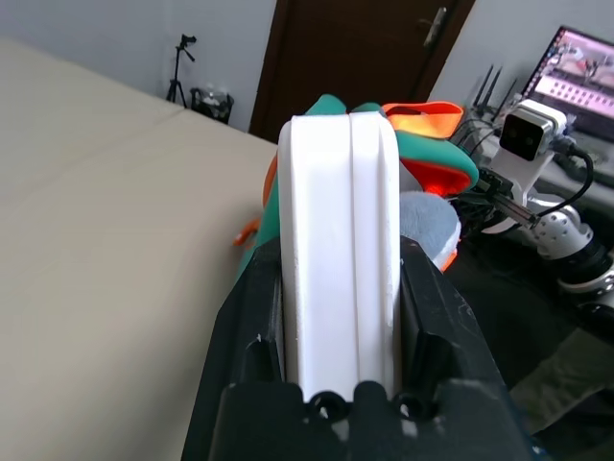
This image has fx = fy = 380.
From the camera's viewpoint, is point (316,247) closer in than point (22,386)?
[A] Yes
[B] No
[A] Yes
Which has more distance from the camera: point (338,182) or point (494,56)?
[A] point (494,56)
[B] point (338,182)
[A] point (494,56)
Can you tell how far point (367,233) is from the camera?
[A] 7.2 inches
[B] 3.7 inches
[B] 3.7 inches
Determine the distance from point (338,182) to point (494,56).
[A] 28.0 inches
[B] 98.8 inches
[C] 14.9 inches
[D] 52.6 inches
[B] 98.8 inches
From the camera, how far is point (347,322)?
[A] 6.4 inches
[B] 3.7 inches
[B] 3.7 inches
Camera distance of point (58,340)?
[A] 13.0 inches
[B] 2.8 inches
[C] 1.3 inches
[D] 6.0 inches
[A] 13.0 inches
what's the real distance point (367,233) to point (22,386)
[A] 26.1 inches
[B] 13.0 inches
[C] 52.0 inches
[B] 13.0 inches
